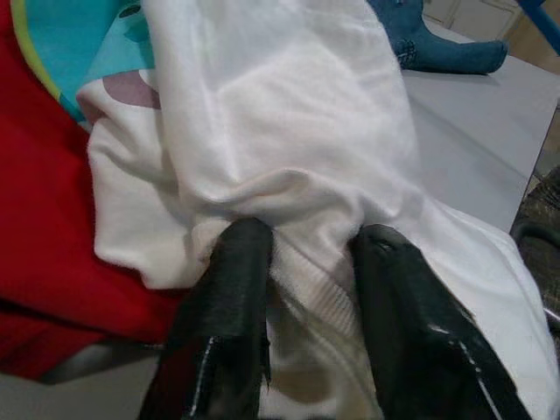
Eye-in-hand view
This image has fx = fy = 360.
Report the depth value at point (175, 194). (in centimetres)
10.6 cm
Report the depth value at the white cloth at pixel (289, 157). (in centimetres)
10.3 cm
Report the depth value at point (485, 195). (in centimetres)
22.4 cm
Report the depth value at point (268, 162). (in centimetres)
10.2 cm
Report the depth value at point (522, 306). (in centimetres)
14.0 cm
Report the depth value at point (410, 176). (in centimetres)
12.4 cm
